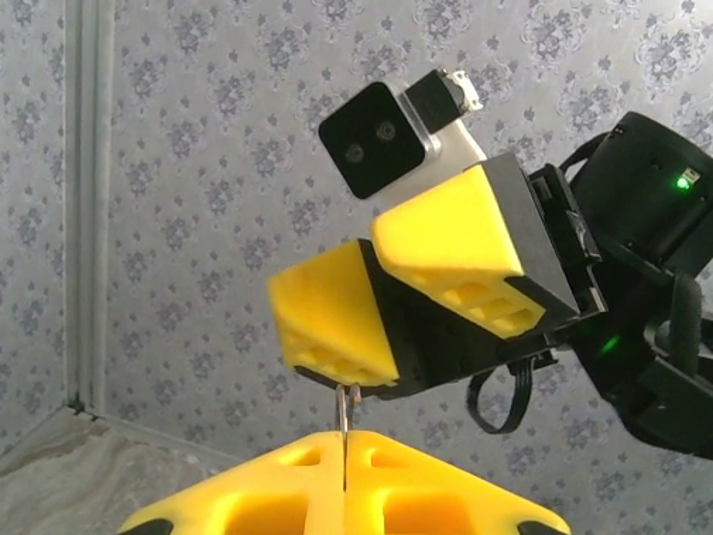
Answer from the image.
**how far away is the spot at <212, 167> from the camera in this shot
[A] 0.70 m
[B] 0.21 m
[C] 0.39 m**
[A] 0.70 m

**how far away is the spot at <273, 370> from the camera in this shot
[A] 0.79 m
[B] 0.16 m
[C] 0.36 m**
[A] 0.79 m

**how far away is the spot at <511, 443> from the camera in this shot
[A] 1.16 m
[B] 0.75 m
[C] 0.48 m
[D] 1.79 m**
[B] 0.75 m

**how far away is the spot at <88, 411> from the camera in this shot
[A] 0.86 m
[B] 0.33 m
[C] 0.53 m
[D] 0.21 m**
[A] 0.86 m

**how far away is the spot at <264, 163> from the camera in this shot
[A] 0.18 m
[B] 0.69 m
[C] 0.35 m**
[B] 0.69 m

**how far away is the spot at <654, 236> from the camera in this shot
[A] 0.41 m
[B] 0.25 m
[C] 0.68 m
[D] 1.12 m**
[B] 0.25 m

